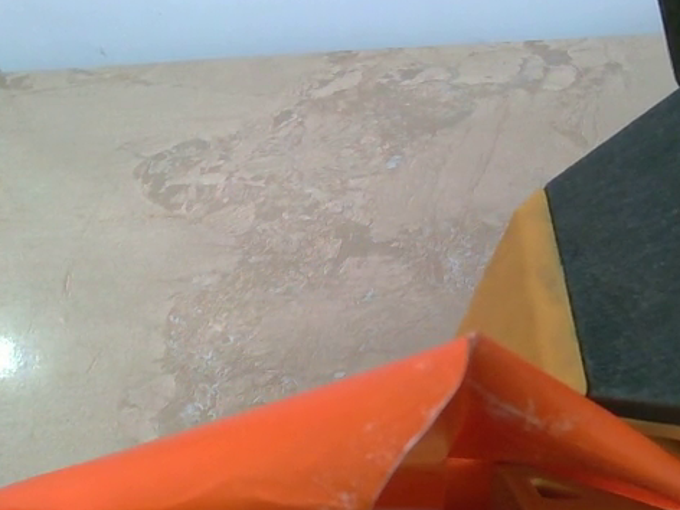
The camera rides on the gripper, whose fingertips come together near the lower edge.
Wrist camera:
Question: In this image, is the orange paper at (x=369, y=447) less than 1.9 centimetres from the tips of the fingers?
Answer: no

